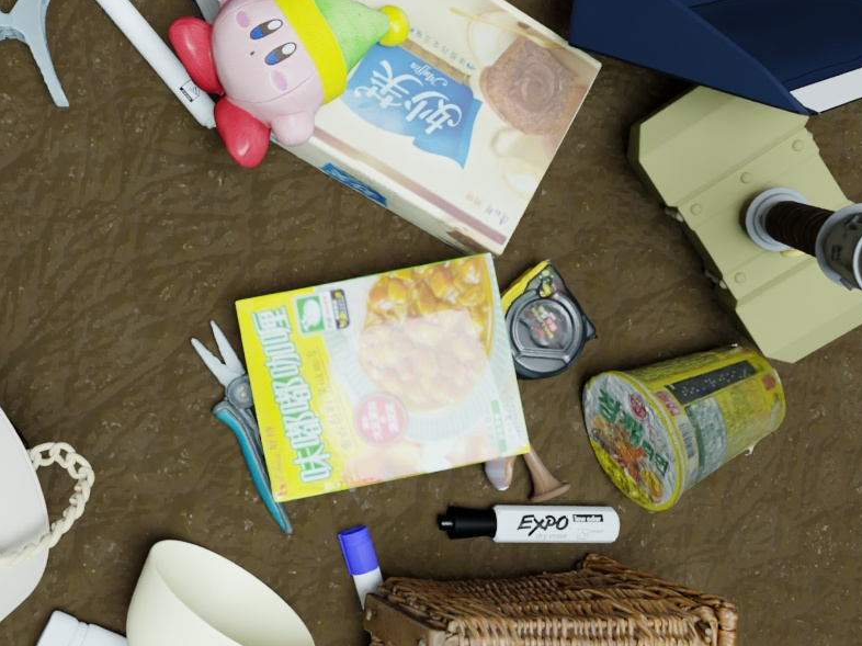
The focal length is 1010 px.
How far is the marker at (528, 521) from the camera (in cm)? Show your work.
Edges: (438, 524), (620, 524)
True size parallel to the image plane ~ 12.6 cm
Size in the image = 620 - 438 = 182 px
Distance from the camera = focal length * true size / size in the image = 1010 * 12.6 / 182 = 69.9 cm
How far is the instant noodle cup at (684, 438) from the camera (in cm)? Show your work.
Edges: (592, 449), (786, 408)
True size parallel to the image plane ~ 13.6 cm
Size in the image = sqrt((786 - 592)**2 + (449 - 408)**2) = 198 px
Distance from the camera = focal length * true size / size in the image = 1010 * 13.6 / 198 = 69.4 cm
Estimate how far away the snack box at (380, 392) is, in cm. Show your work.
Edges: (252, 396), (510, 346)
True size parallel to the image plane ~ 16.9 cm
Size in the image = sqrt((510 - 252)**2 + (396 - 346)**2) = 263 px
Distance from the camera = focal length * true size / size in the image = 1010 * 16.9 / 263 = 64.9 cm
